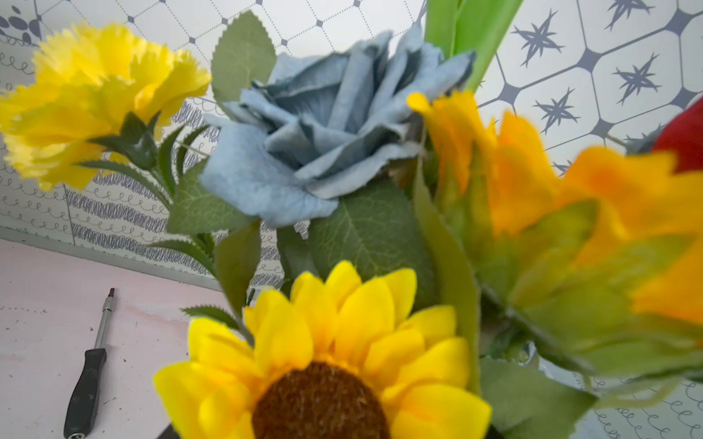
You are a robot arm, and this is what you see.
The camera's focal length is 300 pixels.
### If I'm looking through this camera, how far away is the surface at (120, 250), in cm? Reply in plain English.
The surface at (120, 250) sits about 44.9 centimetres away.

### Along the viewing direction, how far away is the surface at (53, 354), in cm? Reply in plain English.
The depth is 29.9 centimetres.

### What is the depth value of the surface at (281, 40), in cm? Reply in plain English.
Somewhere near 33.9 centimetres.

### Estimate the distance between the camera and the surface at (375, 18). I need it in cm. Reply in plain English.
33.8 centimetres, roughly.

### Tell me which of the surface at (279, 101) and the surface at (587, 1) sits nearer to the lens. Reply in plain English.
The surface at (279, 101) is closer.

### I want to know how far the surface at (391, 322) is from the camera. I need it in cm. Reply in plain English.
That's 7.0 centimetres.

